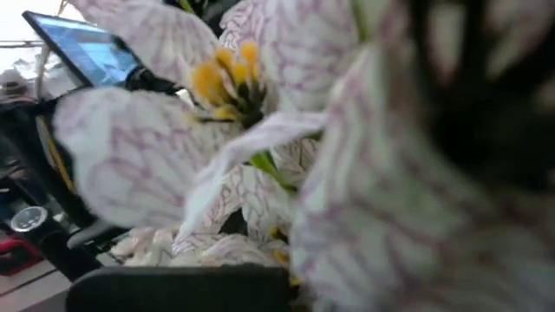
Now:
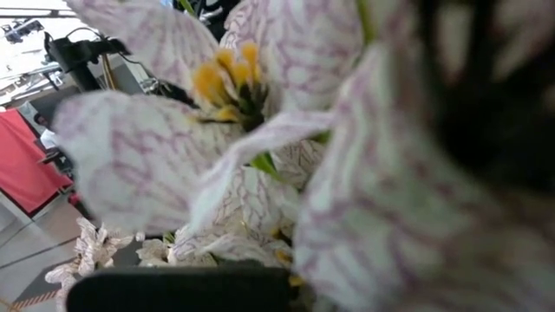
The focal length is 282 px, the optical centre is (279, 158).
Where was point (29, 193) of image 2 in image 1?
out of view
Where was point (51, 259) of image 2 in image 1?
out of view
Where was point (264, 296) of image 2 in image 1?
on the gripper
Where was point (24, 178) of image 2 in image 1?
out of view
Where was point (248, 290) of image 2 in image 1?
on the gripper
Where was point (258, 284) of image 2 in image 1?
on the gripper
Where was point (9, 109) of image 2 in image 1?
out of view
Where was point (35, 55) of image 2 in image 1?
out of view
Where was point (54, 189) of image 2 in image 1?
out of view
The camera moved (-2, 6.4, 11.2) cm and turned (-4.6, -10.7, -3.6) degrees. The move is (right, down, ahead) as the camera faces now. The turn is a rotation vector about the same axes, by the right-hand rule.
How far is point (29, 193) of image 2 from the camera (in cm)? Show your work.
Match in image 1: out of view, so can't triangulate
Depth by eye ≈ 429.1 cm
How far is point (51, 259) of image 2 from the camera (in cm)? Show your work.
Match in image 1: out of view, so can't triangulate
Depth by eye ≈ 283.0 cm
